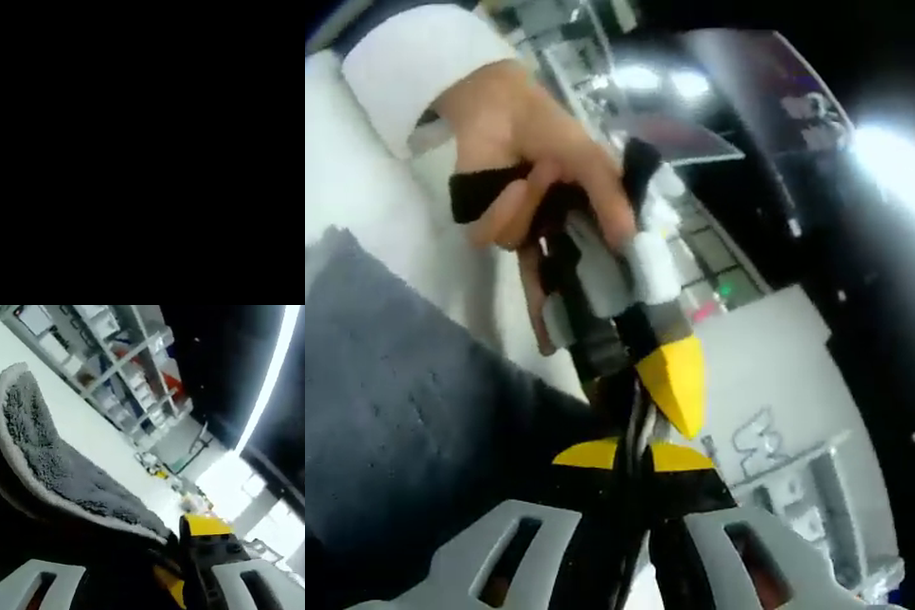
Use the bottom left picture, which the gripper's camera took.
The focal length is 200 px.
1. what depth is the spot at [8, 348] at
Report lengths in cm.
Around 41 centimeters
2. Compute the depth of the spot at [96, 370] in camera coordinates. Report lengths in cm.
Around 299 centimeters
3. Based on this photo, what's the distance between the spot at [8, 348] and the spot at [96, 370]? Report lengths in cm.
Around 285 centimeters
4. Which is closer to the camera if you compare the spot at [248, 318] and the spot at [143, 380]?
The spot at [248, 318]
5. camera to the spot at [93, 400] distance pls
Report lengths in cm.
Around 276 centimeters
